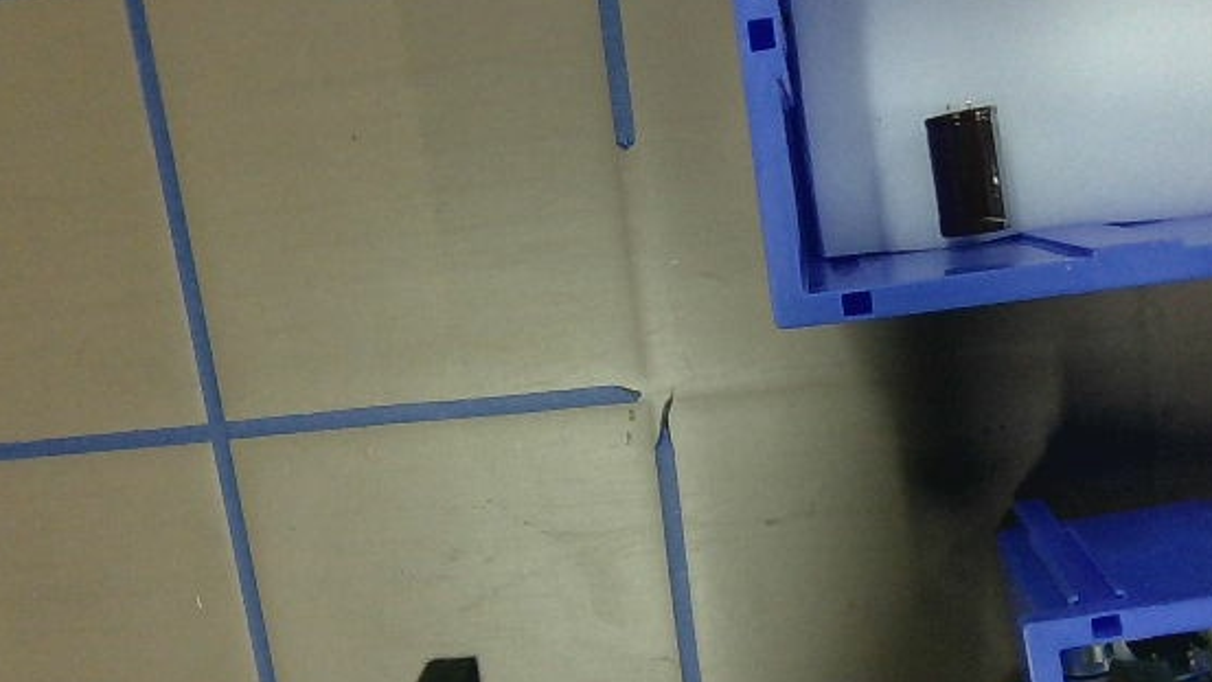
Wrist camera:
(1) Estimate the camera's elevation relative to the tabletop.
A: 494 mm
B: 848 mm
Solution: A
